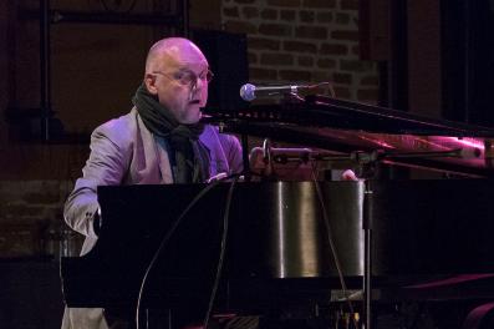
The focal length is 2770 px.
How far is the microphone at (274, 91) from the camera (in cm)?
643.7
